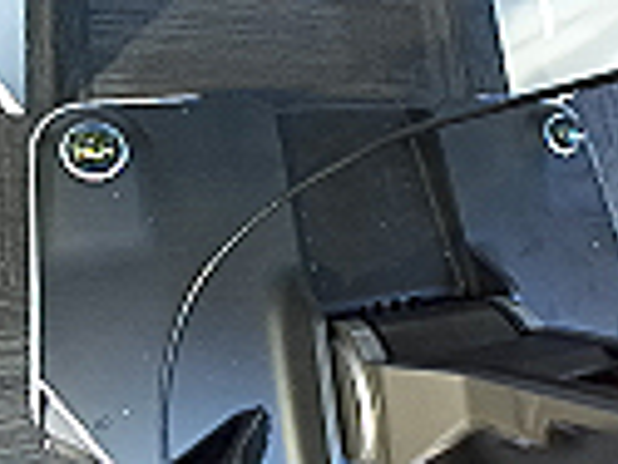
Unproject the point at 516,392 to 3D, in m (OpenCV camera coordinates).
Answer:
(0.102, 0.079, 0.212)

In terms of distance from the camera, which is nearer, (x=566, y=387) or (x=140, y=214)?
(x=566, y=387)

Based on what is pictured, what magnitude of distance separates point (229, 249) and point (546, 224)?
0.381 metres

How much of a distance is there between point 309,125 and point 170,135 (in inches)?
6.70

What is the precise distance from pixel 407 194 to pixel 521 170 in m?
0.149

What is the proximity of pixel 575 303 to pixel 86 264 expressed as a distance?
52.5cm

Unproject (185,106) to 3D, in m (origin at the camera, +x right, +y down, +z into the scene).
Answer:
(-0.124, -0.127, 0.453)

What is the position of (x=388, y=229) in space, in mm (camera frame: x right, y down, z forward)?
(91, -3, 506)

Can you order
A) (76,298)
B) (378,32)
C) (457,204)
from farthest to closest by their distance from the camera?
(378,32)
(457,204)
(76,298)

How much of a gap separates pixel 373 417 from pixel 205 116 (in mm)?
325

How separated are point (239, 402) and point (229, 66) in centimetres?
56.8

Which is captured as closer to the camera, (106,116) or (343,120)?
(106,116)

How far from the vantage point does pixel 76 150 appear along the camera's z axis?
39.8 cm

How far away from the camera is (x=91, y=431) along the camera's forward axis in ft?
1.159

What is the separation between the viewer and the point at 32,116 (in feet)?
2.146

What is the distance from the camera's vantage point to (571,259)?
529 millimetres

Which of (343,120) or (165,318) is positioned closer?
(165,318)

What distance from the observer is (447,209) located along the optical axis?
517 mm

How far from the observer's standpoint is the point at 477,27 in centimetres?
91.4

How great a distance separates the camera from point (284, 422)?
0.388 m

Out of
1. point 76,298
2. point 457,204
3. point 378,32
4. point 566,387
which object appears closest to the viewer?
point 566,387

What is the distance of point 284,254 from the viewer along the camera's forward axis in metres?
0.435

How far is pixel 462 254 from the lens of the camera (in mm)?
501
